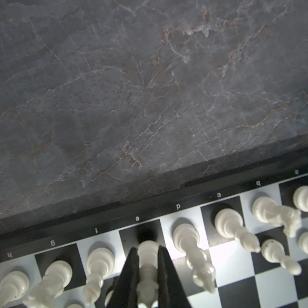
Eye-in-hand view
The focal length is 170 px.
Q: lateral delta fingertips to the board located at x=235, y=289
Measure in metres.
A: Right by 0.069 m
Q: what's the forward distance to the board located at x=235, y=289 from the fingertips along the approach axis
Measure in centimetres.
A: 1.6 cm
